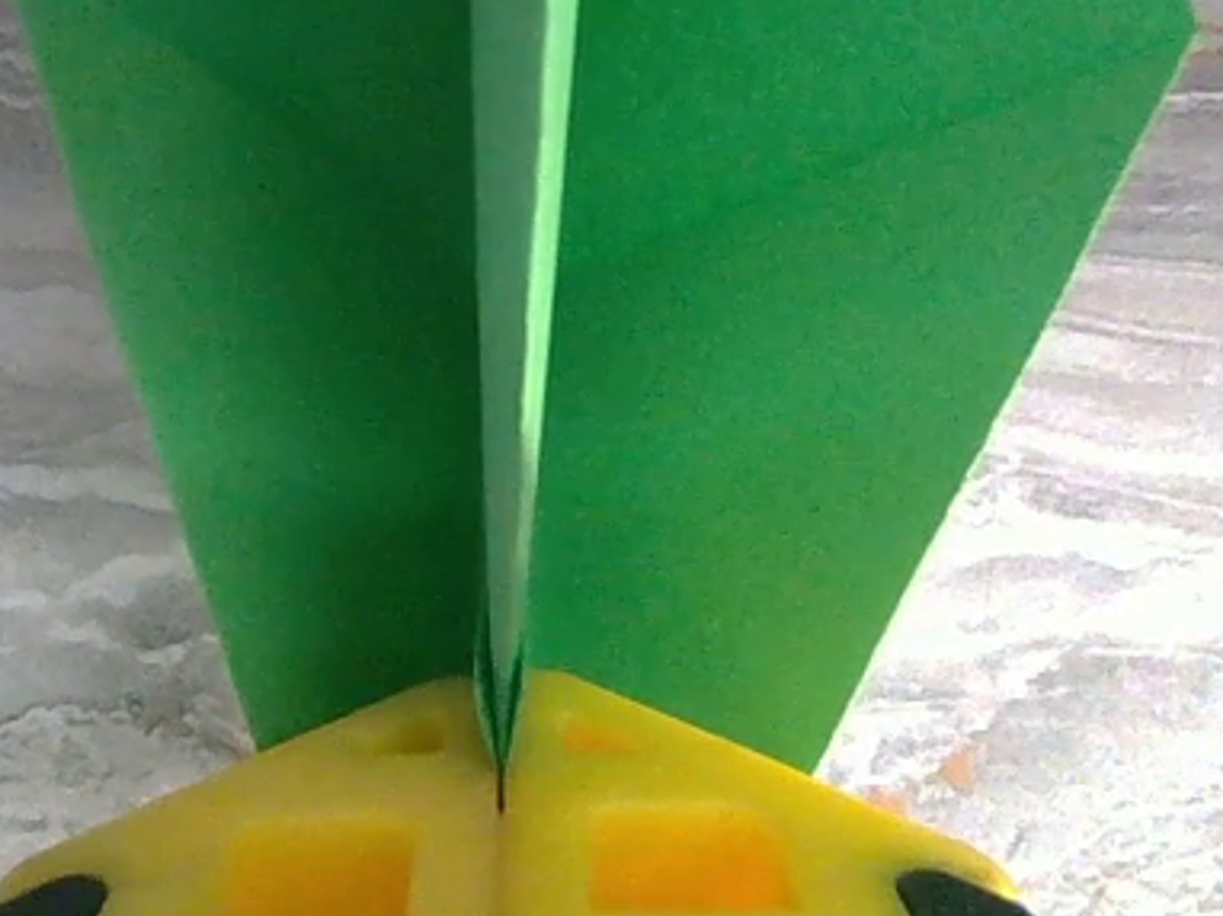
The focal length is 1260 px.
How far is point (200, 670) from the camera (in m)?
0.112
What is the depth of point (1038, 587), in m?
0.127
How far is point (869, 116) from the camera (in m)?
0.074
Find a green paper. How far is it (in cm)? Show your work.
Pixel: (593, 350)
Opposite edges: (59, 134), (1138, 134)
Apparent size = 1138 − 59 = 1079 px
Physical size ≈ 6.5 cm
Depth = focal length × physical size / apparent size = 1260 × 6.5 / 1079 = 7.6 cm
